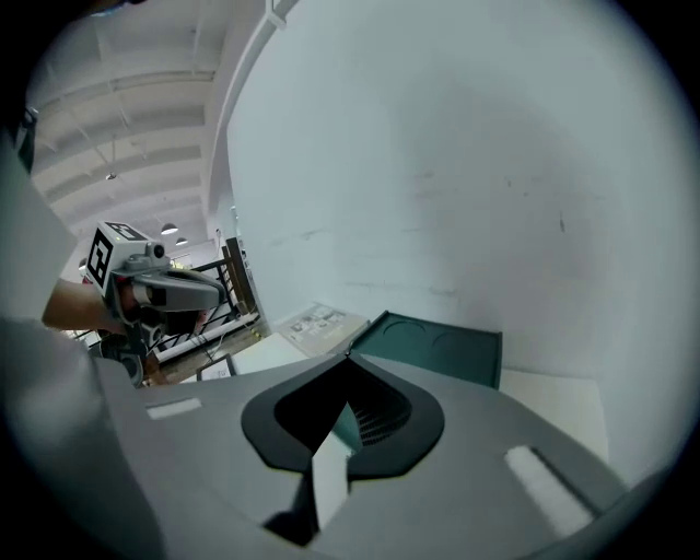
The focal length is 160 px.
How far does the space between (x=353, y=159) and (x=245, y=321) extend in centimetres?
254.2

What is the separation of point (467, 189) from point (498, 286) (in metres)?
0.158

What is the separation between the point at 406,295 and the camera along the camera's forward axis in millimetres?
338

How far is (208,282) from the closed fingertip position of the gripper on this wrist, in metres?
0.172

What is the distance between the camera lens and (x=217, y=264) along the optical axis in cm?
200.4

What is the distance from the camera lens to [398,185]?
27.6 cm

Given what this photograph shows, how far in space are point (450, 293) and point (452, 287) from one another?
14 millimetres

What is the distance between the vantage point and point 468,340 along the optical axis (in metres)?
0.238

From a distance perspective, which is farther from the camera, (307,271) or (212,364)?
(307,271)

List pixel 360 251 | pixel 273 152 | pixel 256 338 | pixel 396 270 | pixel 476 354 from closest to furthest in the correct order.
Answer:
pixel 476 354, pixel 396 270, pixel 360 251, pixel 273 152, pixel 256 338

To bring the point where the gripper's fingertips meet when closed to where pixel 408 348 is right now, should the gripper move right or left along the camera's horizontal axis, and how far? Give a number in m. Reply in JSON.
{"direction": "right", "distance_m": 0.108}

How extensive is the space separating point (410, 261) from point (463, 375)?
21.3 cm

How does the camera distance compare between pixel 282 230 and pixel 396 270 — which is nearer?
pixel 396 270

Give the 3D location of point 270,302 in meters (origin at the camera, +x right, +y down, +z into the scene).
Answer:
(-0.543, 0.191, 1.043)

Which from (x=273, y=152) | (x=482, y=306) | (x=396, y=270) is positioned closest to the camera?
(x=482, y=306)

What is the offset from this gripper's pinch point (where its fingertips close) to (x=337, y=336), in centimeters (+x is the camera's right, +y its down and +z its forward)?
(-2.7, 10.0, 28.4)

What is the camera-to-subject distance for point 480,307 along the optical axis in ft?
0.782

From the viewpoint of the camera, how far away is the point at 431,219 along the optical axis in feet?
0.847

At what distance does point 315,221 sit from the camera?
467 millimetres

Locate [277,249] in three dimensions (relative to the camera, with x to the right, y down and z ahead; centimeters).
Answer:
(-33.7, -11.1, 71.2)

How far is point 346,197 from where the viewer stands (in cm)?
36.6

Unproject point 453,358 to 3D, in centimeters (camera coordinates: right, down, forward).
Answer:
(16.1, 13.3, 22.0)

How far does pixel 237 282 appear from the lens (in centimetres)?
210.6

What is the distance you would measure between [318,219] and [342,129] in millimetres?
240

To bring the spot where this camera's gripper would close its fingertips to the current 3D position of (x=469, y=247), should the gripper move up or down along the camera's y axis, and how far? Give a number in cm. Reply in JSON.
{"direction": "up", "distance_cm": 9.5}

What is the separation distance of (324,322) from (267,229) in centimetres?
54.9

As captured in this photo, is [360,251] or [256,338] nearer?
[360,251]
